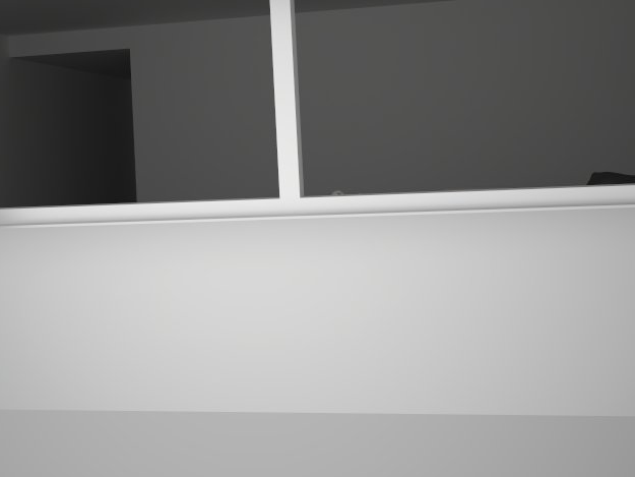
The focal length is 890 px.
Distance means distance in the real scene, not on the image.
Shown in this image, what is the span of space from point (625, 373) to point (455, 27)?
5.77 m

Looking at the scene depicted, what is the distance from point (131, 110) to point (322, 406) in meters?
10.3

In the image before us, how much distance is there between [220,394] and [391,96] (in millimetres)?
5604

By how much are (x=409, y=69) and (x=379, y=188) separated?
1.24m

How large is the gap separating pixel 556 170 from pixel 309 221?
18.4ft

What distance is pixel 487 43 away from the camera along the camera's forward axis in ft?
29.0

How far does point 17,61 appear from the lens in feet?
31.9

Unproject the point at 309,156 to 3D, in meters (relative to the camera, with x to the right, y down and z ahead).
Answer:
(-0.08, -0.84, 9.20)

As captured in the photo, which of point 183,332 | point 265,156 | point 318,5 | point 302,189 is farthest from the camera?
point 265,156

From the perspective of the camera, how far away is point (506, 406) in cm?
381

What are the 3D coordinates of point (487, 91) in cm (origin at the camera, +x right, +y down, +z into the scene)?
(168, -146, 890)

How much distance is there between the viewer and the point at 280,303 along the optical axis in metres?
3.89

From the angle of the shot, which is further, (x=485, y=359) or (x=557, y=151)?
(x=557, y=151)

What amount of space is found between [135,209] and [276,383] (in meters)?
0.98

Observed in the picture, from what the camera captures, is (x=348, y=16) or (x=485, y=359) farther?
(x=348, y=16)

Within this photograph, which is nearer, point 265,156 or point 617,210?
point 617,210

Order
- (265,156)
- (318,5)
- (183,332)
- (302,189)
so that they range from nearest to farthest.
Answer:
(302,189), (183,332), (318,5), (265,156)

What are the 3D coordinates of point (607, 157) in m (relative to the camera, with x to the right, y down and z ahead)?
(2.79, -0.79, 8.82)

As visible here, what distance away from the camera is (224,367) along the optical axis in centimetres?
396

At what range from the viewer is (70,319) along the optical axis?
4025 millimetres

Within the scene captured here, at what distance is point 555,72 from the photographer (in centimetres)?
880

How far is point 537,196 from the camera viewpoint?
3.39 meters

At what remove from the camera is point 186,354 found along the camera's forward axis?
3.97 metres
